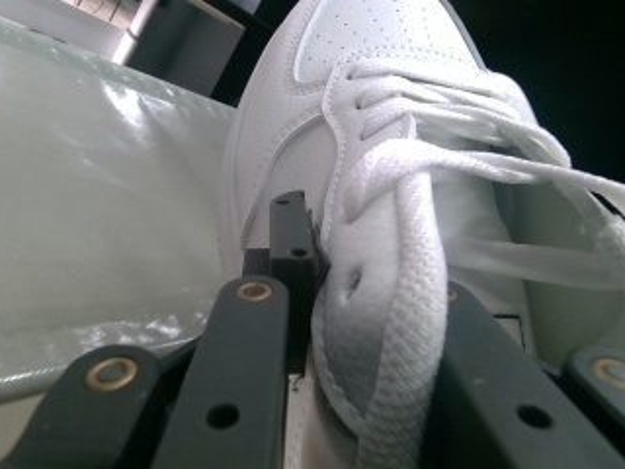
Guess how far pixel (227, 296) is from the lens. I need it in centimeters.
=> 7.5 cm.
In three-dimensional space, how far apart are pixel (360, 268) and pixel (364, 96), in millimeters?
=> Looks like 54 mm.
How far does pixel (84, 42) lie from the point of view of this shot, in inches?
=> Its depth is about 67.5 in.
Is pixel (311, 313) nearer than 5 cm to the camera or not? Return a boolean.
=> False
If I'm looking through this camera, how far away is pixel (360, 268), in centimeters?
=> 8.0 cm.
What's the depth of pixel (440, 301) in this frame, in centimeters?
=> It's about 6.8 cm away.
